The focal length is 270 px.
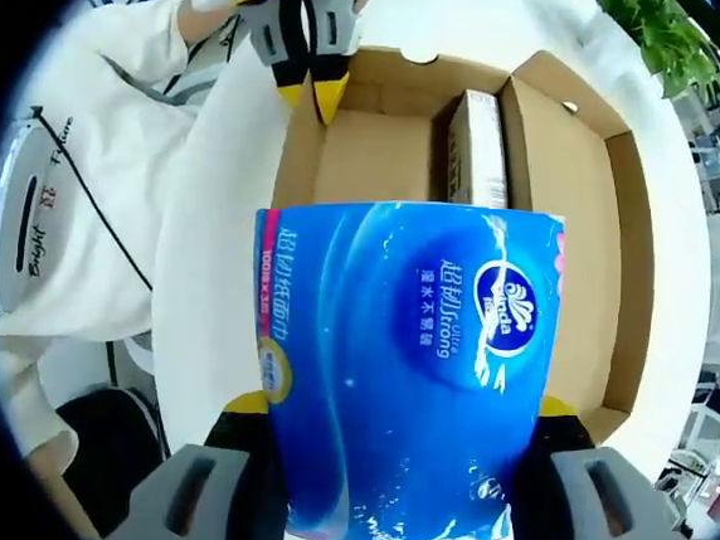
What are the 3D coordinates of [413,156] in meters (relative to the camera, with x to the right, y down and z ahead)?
(0.049, -0.108, 0.233)

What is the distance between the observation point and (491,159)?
0.16m

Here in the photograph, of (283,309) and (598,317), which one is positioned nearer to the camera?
(283,309)

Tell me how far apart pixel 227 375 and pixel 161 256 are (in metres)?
0.14

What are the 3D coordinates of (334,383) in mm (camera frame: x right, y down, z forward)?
(-7, 28, 61)

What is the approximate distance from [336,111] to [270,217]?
0.22m

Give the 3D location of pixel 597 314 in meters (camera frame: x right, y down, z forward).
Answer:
(0.193, 0.036, 0.151)

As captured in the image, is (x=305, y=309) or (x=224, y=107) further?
(x=224, y=107)

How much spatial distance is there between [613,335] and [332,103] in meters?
0.33

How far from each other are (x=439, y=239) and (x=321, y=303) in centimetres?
3.2

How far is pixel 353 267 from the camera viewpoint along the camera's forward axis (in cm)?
6.3

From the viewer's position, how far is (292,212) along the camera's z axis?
68 mm

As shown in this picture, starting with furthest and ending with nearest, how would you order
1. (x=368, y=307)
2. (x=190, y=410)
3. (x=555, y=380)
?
(x=190, y=410)
(x=555, y=380)
(x=368, y=307)

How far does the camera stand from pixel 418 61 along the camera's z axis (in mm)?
158

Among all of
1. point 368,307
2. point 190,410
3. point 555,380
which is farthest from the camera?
point 190,410

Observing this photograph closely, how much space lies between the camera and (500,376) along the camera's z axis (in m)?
0.05

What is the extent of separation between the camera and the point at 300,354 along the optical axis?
0.06 m

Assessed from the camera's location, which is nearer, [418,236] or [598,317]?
[418,236]

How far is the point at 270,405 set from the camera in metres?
0.07

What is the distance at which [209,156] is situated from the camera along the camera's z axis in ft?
0.78

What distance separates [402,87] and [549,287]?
0.698 feet

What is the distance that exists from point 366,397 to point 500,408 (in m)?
0.03

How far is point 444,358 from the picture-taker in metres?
0.06
